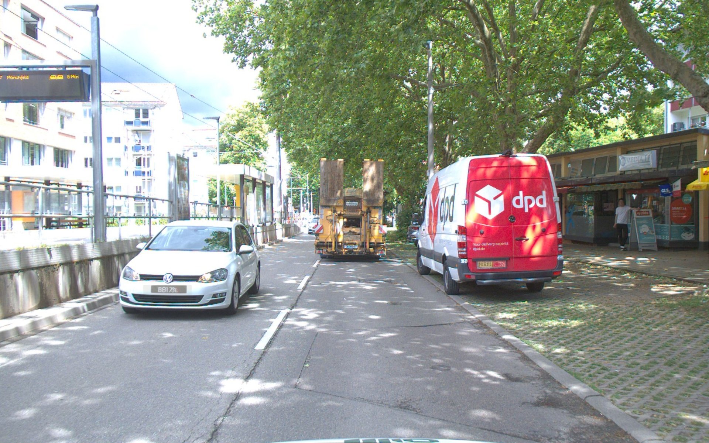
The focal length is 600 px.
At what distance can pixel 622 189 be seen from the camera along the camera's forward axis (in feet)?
80.3

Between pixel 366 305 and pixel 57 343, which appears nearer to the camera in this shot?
pixel 57 343

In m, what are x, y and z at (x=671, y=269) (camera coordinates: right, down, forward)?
(7.47, 1.17, 14.31)

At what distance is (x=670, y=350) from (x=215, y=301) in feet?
20.9

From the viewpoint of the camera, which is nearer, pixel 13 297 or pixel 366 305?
pixel 13 297

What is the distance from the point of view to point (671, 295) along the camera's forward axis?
34.3 ft

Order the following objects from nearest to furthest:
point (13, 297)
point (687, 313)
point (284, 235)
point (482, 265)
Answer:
point (13, 297), point (687, 313), point (482, 265), point (284, 235)

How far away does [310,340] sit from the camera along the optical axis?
750 cm

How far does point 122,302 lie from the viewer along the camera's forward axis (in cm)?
1060

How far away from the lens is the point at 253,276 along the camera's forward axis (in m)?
11.2

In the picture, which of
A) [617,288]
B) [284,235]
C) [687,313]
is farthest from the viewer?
[284,235]

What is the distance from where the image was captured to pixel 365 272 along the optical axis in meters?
17.1

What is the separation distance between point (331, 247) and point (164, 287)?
1175 centimetres

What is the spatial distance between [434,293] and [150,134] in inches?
2556

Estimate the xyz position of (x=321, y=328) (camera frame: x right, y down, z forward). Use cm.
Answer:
(-54, 147, 832)

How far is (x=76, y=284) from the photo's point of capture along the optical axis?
391 inches

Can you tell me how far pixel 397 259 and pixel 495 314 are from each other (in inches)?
541

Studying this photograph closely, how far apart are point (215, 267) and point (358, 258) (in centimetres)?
1389

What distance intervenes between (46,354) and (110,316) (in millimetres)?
2468

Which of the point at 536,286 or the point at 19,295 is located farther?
the point at 536,286

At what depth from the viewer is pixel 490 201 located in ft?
35.4

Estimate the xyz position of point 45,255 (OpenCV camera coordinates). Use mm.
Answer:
(-4680, 532, 8878)

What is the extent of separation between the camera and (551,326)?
821cm
